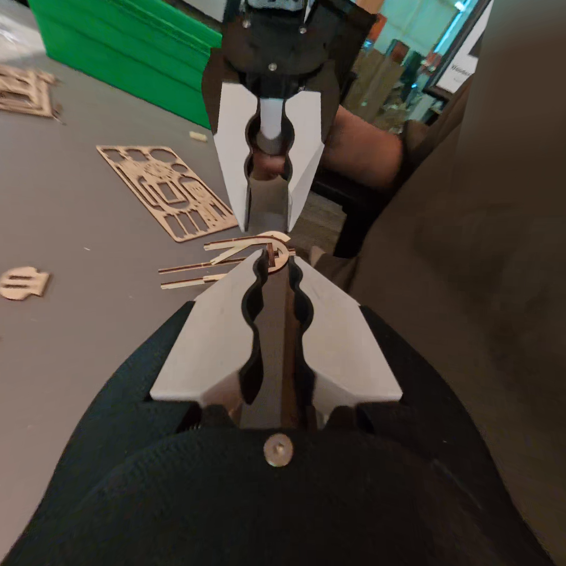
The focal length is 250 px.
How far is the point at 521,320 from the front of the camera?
146mm

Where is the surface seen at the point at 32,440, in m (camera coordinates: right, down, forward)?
(-0.131, 0.083, 0.132)

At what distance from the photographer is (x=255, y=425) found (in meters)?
0.178

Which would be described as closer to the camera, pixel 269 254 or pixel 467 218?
pixel 269 254

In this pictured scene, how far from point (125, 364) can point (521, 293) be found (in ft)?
0.669

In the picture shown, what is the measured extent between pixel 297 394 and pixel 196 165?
12.88 inches

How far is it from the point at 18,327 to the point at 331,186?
35.0 centimetres

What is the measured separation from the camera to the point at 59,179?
0.242 metres

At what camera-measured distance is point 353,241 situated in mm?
449

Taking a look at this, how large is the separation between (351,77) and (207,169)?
6.813 feet

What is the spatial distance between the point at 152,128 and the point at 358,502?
0.466 m

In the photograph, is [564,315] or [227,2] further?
[227,2]

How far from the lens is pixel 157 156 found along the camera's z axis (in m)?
0.330

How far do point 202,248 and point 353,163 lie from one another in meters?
0.237

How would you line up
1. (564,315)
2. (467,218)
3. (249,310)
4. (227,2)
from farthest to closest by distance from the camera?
(227,2)
(467,218)
(564,315)
(249,310)

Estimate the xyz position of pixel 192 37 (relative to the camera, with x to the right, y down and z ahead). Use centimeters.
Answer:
(-17.6, -47.8, 48.0)

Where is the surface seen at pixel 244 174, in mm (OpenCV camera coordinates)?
(-23, -67, 154)

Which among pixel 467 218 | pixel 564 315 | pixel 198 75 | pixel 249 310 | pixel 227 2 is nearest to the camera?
pixel 249 310

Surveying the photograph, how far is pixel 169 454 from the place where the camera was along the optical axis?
5.0 centimetres

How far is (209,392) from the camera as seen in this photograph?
2.55 inches

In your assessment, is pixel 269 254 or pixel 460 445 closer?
pixel 460 445

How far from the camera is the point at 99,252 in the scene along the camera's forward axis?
21.2 centimetres

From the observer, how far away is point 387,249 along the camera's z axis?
0.838 ft
